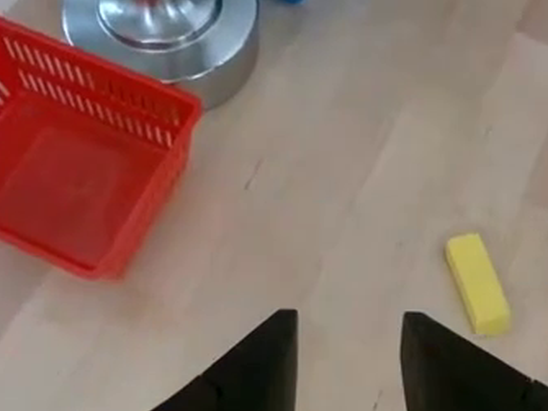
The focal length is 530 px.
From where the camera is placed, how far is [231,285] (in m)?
0.311

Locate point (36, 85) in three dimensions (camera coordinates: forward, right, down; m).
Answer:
(0.348, -0.150, -0.075)

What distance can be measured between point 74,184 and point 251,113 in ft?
0.399

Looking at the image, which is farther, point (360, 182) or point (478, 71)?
point (478, 71)

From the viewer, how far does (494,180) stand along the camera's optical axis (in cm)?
34.4

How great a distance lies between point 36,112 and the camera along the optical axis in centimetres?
35.5

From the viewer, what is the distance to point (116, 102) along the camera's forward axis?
325mm

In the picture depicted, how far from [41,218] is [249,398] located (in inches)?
11.47

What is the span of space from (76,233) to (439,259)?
8.67 inches

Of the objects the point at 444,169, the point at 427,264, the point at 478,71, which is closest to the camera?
the point at 427,264

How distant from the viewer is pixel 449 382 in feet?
0.248

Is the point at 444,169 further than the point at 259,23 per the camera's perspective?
No

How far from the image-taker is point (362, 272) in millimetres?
316

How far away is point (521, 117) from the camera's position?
0.365 meters

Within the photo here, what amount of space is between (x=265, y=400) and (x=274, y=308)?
0.241 metres

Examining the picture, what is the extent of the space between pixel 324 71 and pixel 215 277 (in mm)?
167

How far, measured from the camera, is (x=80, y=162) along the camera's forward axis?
1.117 ft

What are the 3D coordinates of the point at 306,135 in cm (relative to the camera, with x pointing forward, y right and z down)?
(35.6, 2.2, -4.6)

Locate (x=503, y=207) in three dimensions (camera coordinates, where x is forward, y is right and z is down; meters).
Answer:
(0.336, 0.148, 0.001)

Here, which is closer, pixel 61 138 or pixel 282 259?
pixel 282 259

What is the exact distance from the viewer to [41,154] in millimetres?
342

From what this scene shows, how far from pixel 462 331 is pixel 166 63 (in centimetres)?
24.1

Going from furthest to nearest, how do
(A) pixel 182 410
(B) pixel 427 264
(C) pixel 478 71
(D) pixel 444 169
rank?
1. (C) pixel 478 71
2. (D) pixel 444 169
3. (B) pixel 427 264
4. (A) pixel 182 410
